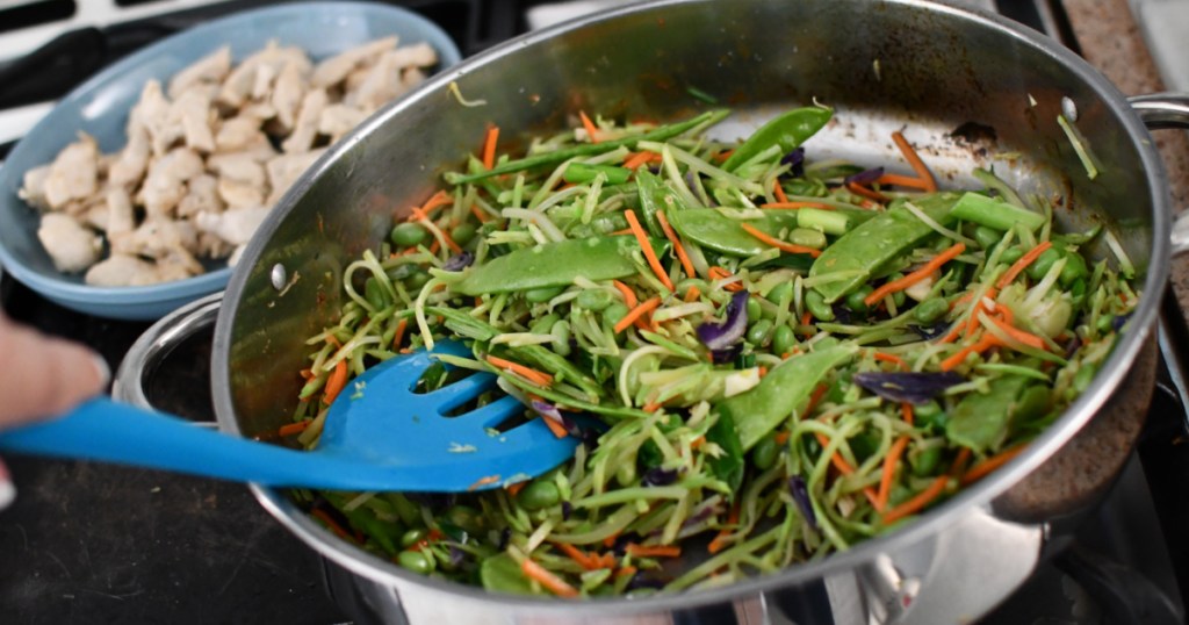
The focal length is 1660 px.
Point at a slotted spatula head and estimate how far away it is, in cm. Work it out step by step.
Location: (438, 429)
Endpoints: (331, 407), (571, 454)
Apparent size = sqrt((571 - 331)^2 + (454 - 407)^2) = 245 px
Actual size ≈ 6.8 cm
Depth = focal length * actual size / apparent size = 1660 * 6.8 / 245 = 46.1 cm
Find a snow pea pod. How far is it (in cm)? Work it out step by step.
Location: (585, 150)
Endpoints: (447, 181), (728, 112)
Apparent size = sqrt((728 - 447)^2 + (181 - 112)^2) = 289 px
Actual size ≈ 9.5 cm
Depth = focal length * actual size / apparent size = 1660 * 9.5 / 289 = 54.6 cm
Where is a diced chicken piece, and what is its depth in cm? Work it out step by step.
Location: (348, 62)
Endpoints: (310, 83), (395, 37)
Apparent size = sqrt((395 - 310)^2 + (83 - 37)^2) = 97 px
Actual size ≈ 3.8 cm
Depth = focal length * actual size / apparent size = 1660 * 3.8 / 97 = 65.0 cm
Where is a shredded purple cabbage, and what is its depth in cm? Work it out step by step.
Location: (907, 385)
Endpoints: (854, 381), (964, 381)
Apparent size = 964 - 854 = 110 px
Actual size ≈ 2.9 cm
Depth = focal length * actual size / apparent size = 1660 * 2.9 / 110 = 43.8 cm
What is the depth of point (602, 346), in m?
0.47
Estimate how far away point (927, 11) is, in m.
0.52
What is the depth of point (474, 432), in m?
0.46
